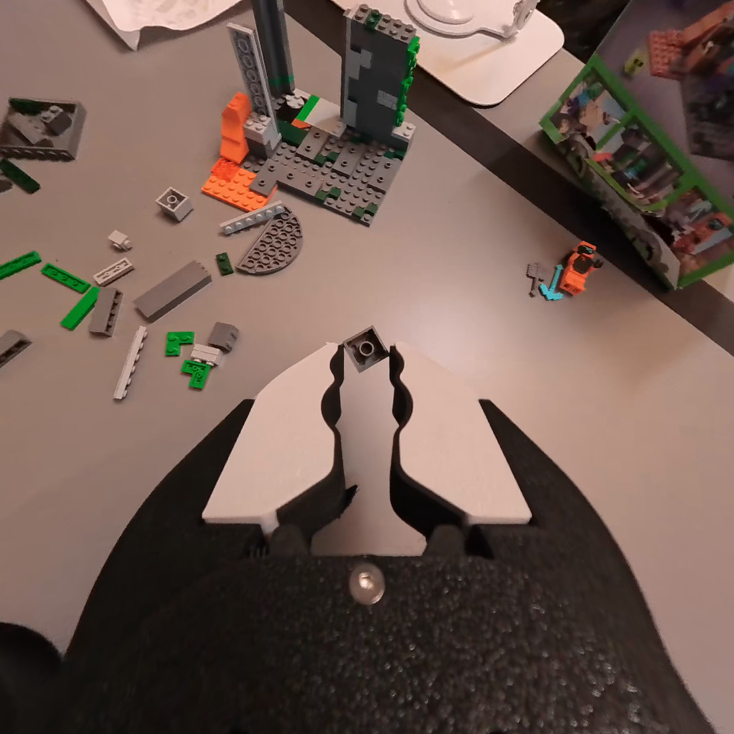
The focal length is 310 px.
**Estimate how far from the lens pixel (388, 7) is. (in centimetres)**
Around 31.0 cm.

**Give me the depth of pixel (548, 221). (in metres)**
It's about 0.267 m away.

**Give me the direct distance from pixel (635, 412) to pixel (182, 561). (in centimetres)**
approx 29.1 cm

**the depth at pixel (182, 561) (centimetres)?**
5.6 cm from the camera.

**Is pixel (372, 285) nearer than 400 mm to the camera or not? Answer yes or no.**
yes

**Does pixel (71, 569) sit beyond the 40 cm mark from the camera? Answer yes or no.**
no

